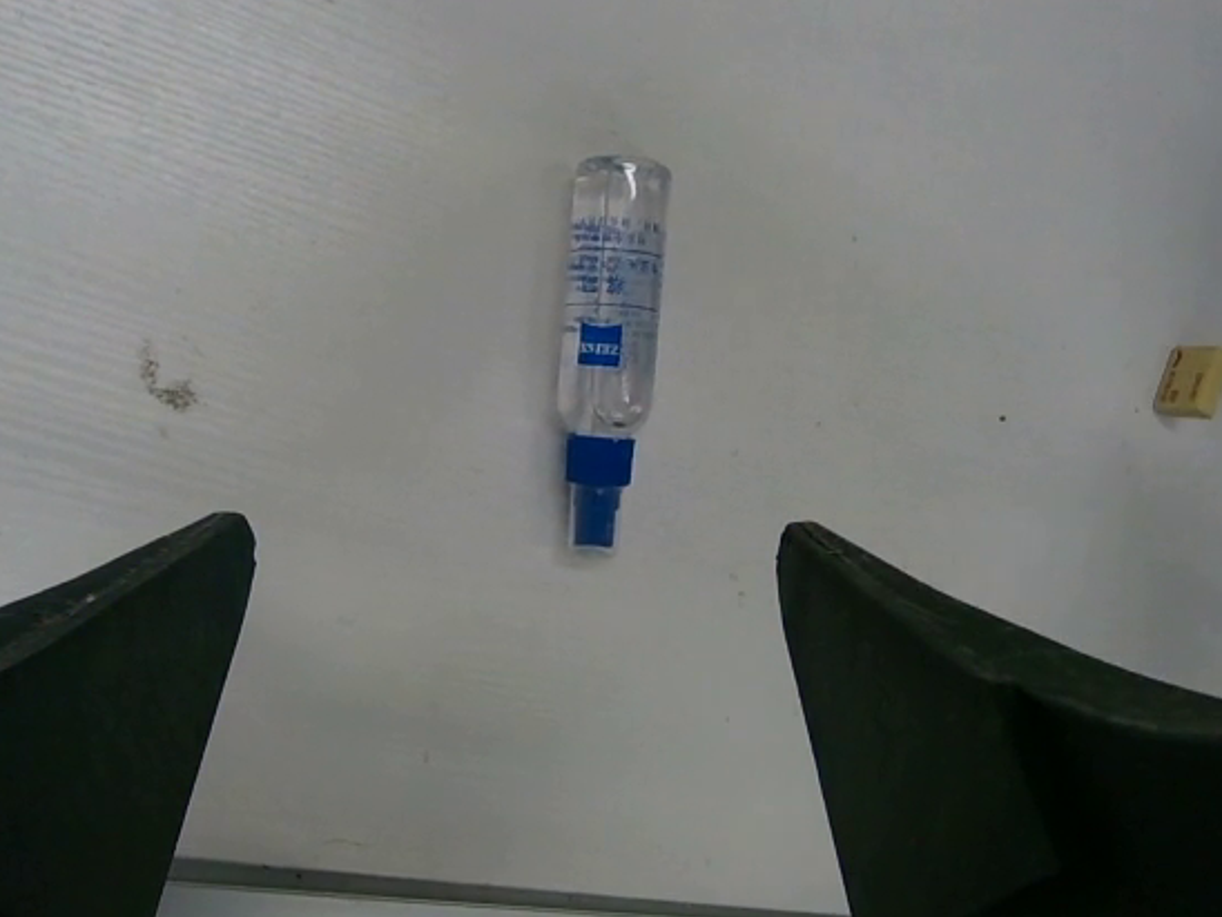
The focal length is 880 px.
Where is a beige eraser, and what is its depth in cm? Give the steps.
Pixel: (1198, 371)
Endpoints: (1182, 416), (1205, 346)
Apparent span = sqrt((1205 - 1182)^2 + (416 - 346)^2) = 74 px
True span: about 3.5 cm
Distance = focal length * true span / apparent span = 880 * 3.5 / 74 = 41.6 cm
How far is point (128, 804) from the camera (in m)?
0.107
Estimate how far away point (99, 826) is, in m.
0.100
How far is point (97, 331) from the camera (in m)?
0.248
